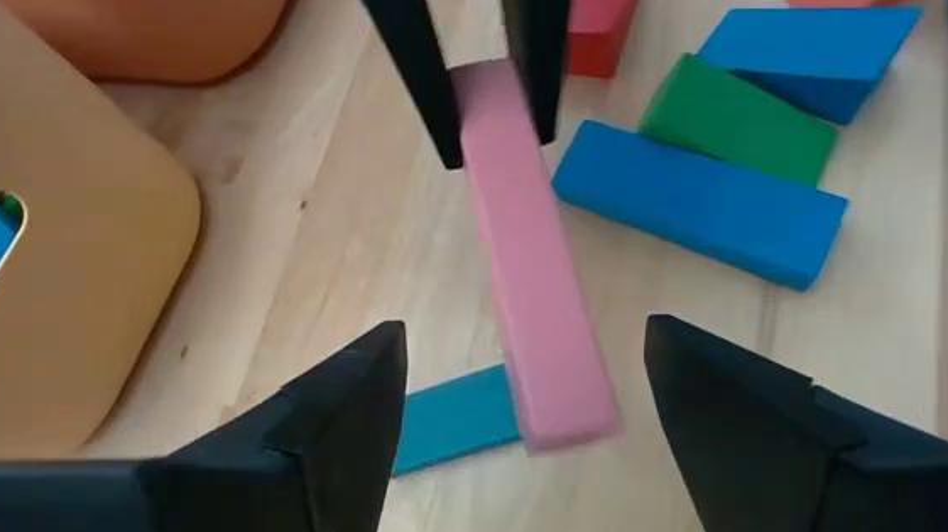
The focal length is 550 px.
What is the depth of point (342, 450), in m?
0.071
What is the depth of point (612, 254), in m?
0.198
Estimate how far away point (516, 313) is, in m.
0.091
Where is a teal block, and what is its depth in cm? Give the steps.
Location: (457, 418)
Opposite edges: (439, 383), (461, 456)
Size in pixels = √((461 − 439)² + (456 − 383)²) = 76 px
Actual size ≈ 2.4 cm
Distance from the camera = focal length × actual size ÷ size in pixels = 550 × 2.4 ÷ 76 = 17.4 cm
